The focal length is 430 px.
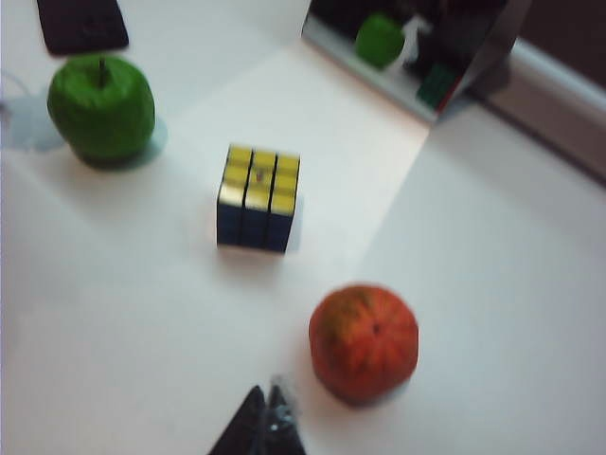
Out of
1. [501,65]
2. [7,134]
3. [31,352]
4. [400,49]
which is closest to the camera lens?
[31,352]

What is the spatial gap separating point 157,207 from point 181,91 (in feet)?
0.478

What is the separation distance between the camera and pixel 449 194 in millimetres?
432

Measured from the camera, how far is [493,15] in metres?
0.406

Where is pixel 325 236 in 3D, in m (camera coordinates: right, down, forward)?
(0.015, 0.009, 0.379)

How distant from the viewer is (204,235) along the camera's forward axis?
0.358m

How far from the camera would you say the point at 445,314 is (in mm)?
358

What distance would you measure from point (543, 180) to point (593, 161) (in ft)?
0.283

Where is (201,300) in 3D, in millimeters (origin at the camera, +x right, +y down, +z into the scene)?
(-81, 56, 327)

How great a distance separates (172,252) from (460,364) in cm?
24.3

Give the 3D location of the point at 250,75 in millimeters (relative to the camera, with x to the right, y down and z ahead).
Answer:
(-64, -166, 476)

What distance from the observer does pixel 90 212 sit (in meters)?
0.351

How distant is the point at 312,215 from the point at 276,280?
7.3cm

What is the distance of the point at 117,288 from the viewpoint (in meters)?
0.321

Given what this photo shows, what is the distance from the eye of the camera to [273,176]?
330 mm

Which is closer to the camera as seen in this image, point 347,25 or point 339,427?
point 339,427

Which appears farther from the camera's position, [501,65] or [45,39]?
[501,65]

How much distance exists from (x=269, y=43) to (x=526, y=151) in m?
0.323

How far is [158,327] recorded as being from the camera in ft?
1.018

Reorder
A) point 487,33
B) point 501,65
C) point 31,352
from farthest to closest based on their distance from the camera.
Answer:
point 501,65 → point 487,33 → point 31,352

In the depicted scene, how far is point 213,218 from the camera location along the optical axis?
1.207 ft

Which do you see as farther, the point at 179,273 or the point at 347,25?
the point at 347,25

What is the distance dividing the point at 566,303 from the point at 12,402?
1.422 ft
